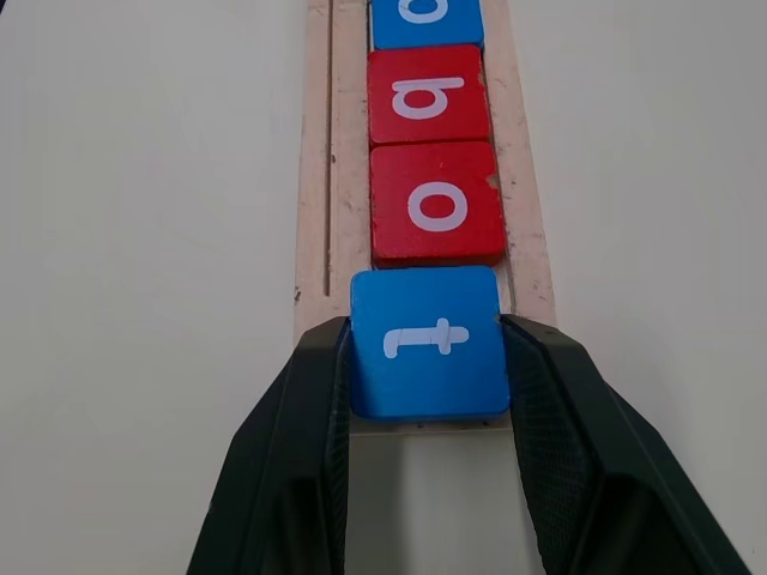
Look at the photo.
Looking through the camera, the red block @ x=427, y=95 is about 118 mm away.
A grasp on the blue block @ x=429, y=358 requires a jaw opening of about 29 mm.
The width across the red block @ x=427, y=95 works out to 29 mm.
